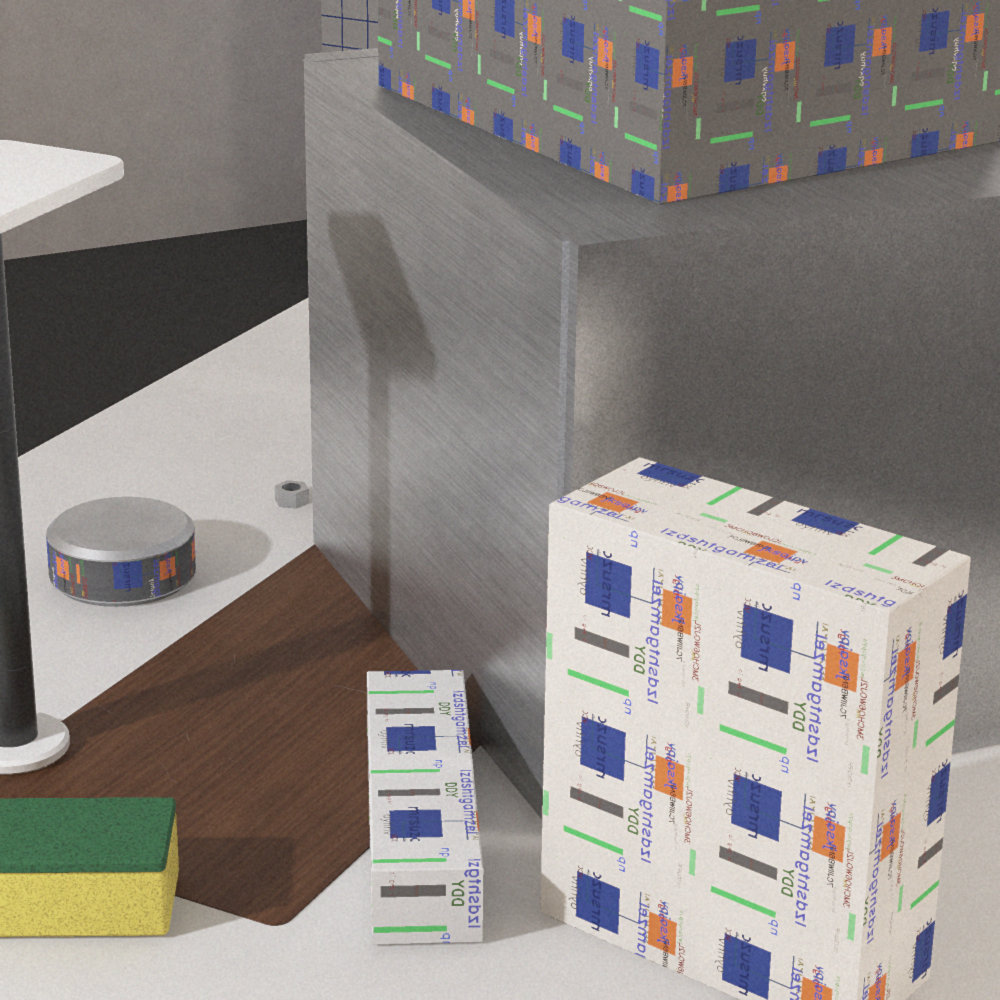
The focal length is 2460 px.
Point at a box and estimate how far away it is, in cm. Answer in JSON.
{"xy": [422, 810], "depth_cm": 112.4}
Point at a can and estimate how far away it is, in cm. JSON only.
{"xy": [121, 551], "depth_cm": 139.0}
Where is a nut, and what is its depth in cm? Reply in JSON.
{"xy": [291, 494], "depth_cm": 153.0}
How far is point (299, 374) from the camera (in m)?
1.75
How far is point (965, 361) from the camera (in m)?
1.17
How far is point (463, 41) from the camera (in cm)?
123.0
